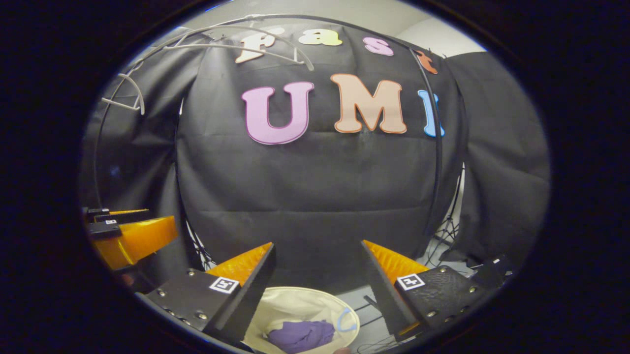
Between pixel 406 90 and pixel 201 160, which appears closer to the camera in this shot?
pixel 201 160

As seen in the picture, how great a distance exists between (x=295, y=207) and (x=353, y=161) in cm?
31.1

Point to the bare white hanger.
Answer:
(241, 46)

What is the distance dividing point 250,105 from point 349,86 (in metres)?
0.406

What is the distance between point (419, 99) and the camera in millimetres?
565

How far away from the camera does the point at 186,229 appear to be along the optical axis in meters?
0.471

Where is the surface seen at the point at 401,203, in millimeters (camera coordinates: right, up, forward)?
(399, -121, 653)

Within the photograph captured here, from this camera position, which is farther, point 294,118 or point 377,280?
point 294,118

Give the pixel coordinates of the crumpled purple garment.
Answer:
(301,335)

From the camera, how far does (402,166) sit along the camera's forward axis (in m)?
0.625

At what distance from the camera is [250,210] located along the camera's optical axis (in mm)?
588

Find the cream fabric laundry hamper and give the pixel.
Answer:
[283,302]

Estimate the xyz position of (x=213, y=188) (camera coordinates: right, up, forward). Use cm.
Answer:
(-40.5, -3.2, 52.9)

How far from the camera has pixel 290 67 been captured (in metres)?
0.507

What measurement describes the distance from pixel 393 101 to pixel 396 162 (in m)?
0.318

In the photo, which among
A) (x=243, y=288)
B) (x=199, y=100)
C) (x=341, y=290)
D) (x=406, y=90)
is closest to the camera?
(x=243, y=288)

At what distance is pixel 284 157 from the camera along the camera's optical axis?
582 millimetres

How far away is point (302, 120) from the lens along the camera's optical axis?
1.849ft

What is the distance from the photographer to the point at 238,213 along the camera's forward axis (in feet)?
1.899

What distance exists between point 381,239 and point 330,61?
0.988m
